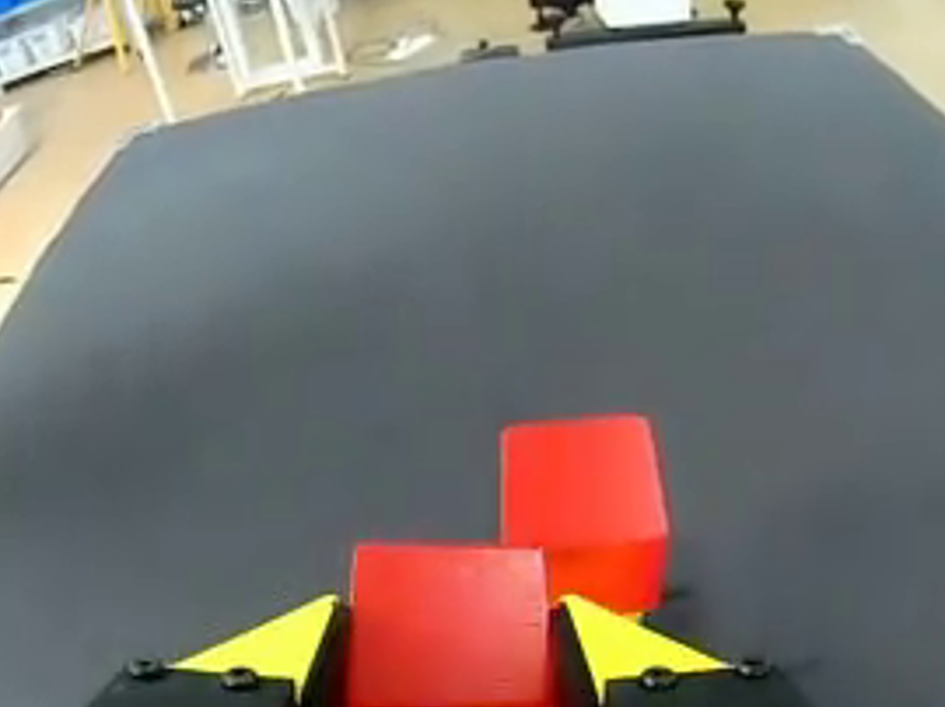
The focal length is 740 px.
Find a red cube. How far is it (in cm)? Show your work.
Pixel: (582, 495)
Edges: (502, 516), (666, 516)
Apparent size = 666 - 502 = 164 px
True size ≈ 3.0 cm
Depth = focal length * true size / apparent size = 740 * 3.0 / 164 = 13.5 cm
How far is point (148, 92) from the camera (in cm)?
308.6
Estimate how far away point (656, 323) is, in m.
0.339
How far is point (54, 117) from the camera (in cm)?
316.6
